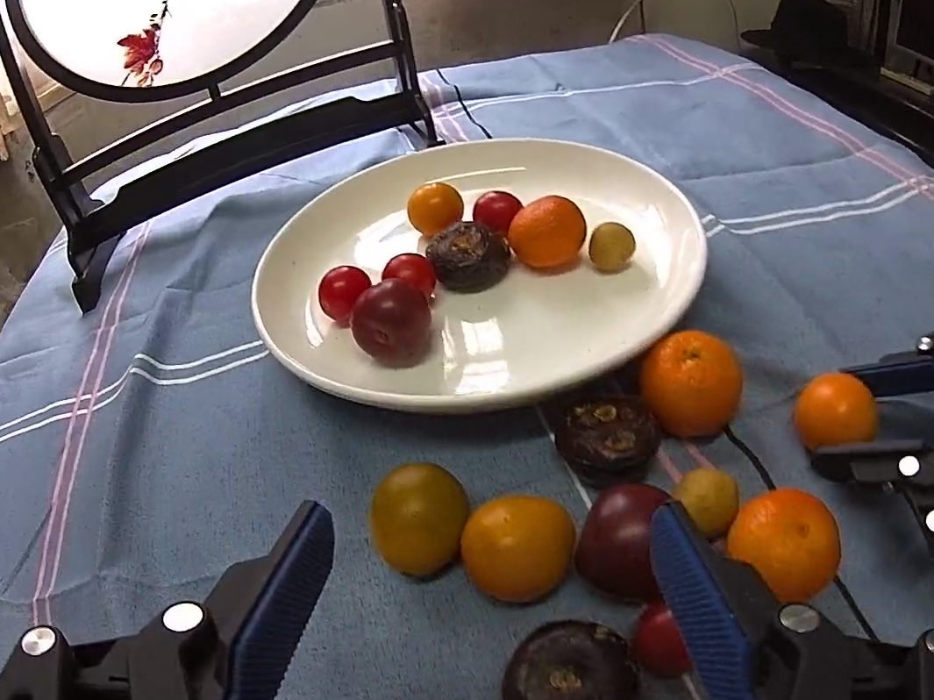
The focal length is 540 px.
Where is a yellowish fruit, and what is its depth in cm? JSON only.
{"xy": [417, 515], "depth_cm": 18.0}
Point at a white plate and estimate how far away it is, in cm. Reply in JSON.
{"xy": [520, 340], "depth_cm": 26.9}
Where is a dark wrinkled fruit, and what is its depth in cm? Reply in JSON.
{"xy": [568, 681], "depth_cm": 14.3}
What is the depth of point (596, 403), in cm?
22.3
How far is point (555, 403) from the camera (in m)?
0.24
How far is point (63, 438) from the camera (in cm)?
26.2
